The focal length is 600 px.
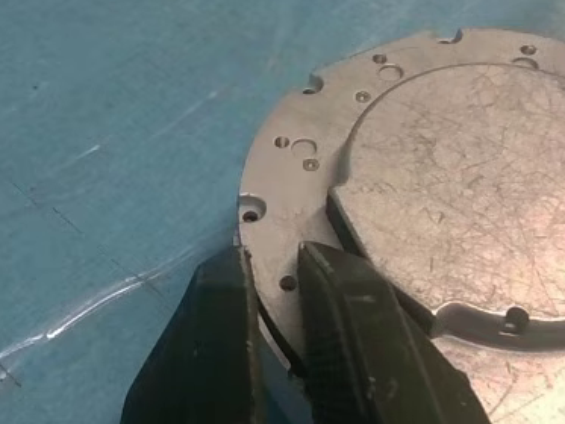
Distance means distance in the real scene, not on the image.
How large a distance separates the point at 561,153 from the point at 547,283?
1.12 inches

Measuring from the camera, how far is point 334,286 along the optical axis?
8.8cm

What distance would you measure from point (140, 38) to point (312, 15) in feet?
0.197

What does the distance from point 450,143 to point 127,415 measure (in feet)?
0.254

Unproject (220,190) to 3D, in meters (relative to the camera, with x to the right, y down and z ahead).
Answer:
(-0.017, -0.006, 0.157)

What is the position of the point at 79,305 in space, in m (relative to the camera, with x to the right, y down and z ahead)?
(-0.046, 0.021, 0.131)

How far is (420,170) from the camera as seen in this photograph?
111 mm

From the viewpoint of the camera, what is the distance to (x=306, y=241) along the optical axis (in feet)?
0.347

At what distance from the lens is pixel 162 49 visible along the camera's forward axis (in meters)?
0.190

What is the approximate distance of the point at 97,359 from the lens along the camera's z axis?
0.124 metres

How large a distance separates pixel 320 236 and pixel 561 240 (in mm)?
39

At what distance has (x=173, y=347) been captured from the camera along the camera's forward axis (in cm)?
7.3

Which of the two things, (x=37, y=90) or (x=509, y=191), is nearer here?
(x=509, y=191)

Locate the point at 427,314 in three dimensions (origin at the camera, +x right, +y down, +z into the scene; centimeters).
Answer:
(2.2, 1.6, 9.6)

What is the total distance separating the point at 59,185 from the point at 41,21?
2.91 inches

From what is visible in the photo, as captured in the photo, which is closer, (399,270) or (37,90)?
(399,270)

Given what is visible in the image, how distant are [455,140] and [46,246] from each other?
95mm

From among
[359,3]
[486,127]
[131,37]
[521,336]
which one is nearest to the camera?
[521,336]

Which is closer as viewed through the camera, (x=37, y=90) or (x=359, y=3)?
(x=37, y=90)

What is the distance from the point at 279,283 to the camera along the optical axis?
0.343ft

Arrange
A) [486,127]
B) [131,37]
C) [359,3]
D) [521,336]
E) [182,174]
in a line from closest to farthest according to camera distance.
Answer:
[521,336] < [486,127] < [182,174] < [131,37] < [359,3]

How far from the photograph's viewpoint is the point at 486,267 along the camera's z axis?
3.94 inches

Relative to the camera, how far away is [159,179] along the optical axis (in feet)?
0.514
